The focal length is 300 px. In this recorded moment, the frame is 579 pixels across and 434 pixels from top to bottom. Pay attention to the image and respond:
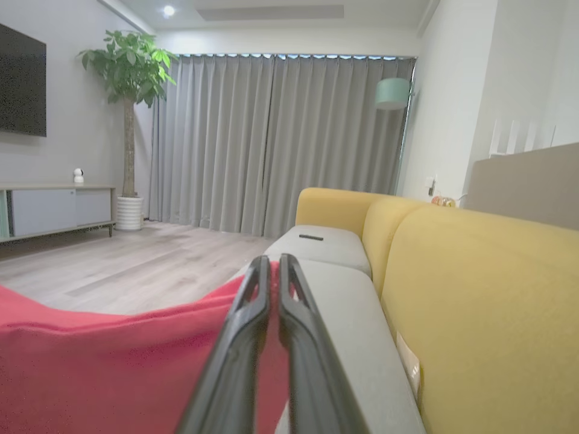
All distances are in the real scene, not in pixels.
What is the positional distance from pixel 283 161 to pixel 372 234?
1983 millimetres

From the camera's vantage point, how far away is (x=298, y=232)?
2.08m

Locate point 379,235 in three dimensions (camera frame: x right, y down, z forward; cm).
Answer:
(47.1, 9.8, 158.5)

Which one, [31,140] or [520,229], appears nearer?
[520,229]

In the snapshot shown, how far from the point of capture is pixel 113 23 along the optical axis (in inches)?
116.61

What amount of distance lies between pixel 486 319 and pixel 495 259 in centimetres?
10.8

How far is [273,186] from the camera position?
3643 mm

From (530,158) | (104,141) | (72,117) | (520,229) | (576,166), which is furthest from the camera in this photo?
(104,141)

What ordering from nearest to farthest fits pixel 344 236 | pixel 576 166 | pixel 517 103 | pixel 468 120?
pixel 576 166
pixel 517 103
pixel 468 120
pixel 344 236

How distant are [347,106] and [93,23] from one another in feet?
8.61

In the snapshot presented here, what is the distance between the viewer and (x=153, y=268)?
2.05m

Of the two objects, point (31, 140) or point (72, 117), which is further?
point (72, 117)

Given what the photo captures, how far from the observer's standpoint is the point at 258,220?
3.71m

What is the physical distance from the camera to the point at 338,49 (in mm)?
3374

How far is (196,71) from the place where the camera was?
3.65m

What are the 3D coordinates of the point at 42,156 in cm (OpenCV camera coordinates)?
(-207.1, -51.6, 236.2)

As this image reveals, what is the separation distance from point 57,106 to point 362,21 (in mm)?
3020

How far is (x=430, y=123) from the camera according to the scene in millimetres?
2298

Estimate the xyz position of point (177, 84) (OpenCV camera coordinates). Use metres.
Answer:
(-1.399, -1.643, 3.714)

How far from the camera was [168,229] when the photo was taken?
135.65 inches

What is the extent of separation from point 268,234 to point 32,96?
8.415 feet

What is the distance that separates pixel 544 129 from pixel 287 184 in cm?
254.0

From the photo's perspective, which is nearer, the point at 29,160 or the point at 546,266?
the point at 546,266
